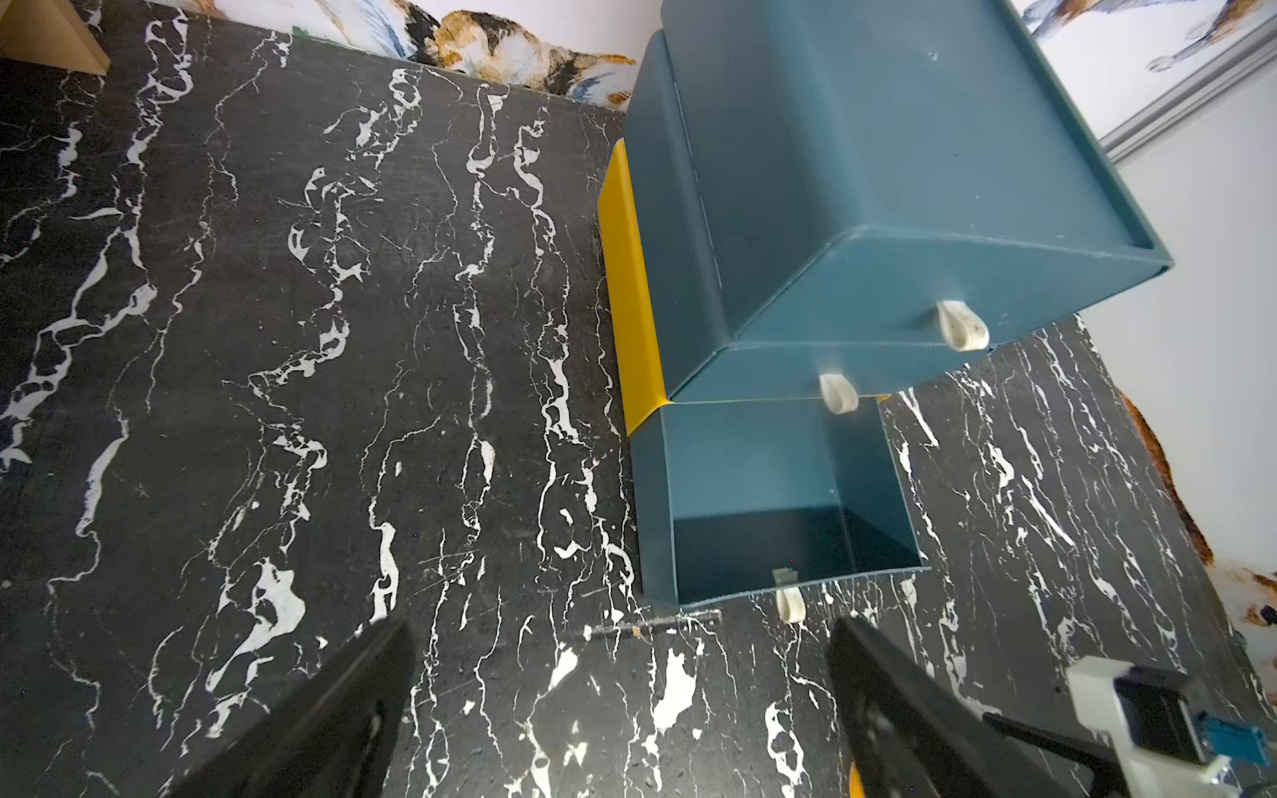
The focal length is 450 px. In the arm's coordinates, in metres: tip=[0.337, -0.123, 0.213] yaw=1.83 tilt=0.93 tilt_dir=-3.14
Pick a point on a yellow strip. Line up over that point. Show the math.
Yellow strip: at (645, 397)
Where the gripper would land: (518, 616)
Error right in the image ~ 0.062 m
Error up in the image ~ 0.120 m
Image right, in the arm's axes = (cos(yaw), sin(yaw)) = (cos(1.83), sin(1.83)) = (-0.256, 0.967)
Image up, in the arm's axes = (-sin(yaw), cos(yaw)) = (-0.967, -0.256)
Move = error right * image right + error up * image up = 0.062 * (-0.256, 0.967) + 0.120 * (-0.967, -0.256) = (-0.132, 0.029) m
New position = tip + move = (0.337, -0.123) + (-0.132, 0.029) = (0.205, -0.094) m
Length of the move = sqrt((-0.132)**2 + 0.029**2) = 0.135 m
Lined up before moving (within 0.02 m)? 0.135 >= 0.02, so no
